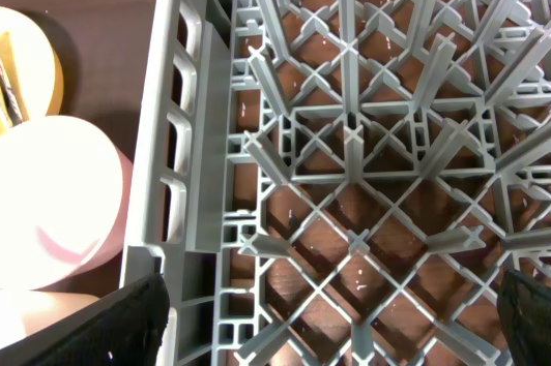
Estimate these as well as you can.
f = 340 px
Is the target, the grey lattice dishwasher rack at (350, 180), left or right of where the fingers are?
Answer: right
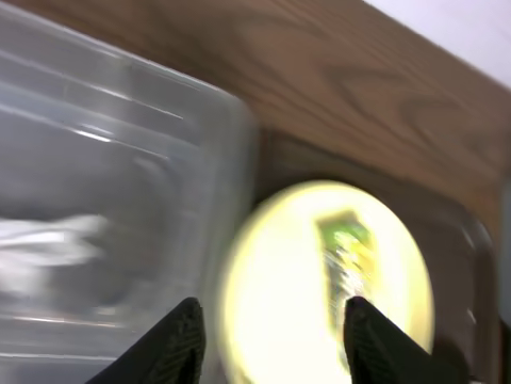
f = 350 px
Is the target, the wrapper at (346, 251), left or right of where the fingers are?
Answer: right
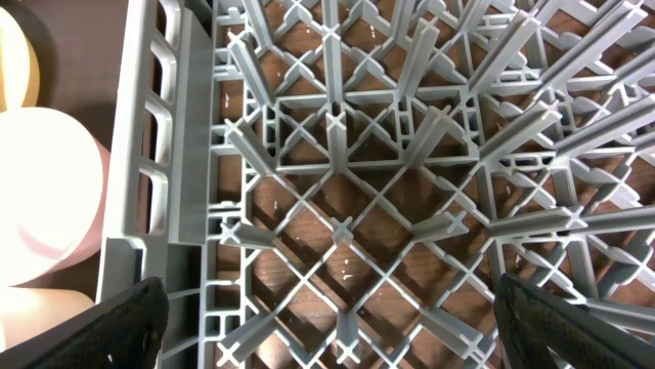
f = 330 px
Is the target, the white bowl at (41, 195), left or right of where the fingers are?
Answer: left
